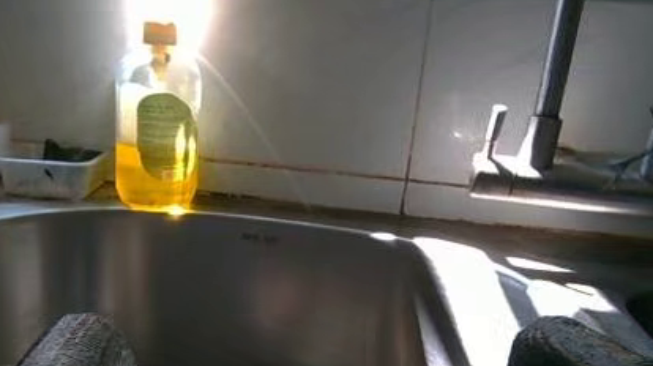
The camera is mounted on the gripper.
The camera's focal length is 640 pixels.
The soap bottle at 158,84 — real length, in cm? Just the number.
15.3
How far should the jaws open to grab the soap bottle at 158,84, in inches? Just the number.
2.6
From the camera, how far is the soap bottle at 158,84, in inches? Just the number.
20.5
